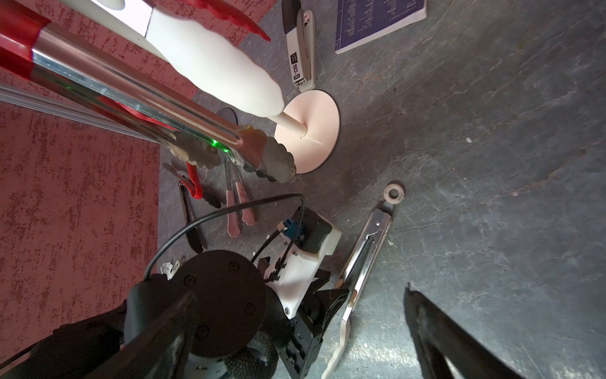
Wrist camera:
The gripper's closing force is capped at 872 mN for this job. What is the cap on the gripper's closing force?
872 mN
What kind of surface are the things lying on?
A scuffed grey surface
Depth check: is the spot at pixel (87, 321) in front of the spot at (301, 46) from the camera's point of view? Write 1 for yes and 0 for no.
1
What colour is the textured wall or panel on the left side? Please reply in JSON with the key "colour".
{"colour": "red"}
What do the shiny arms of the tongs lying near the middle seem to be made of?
Shiny metal, probably steel
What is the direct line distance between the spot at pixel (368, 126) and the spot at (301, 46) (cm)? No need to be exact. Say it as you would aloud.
eighteen centimetres
